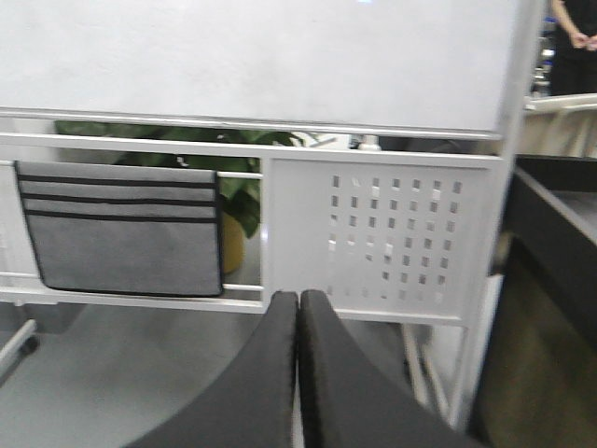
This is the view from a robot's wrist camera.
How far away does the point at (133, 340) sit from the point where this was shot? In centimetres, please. Roughly 154 cm.
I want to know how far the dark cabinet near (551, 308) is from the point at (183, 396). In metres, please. Roughly 0.99 m.
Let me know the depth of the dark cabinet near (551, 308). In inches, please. 32 in or so.
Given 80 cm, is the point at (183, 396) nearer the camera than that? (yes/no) No
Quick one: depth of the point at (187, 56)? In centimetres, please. I'd estimate 82 cm.
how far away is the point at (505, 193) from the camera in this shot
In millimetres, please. Close to 883 mm.
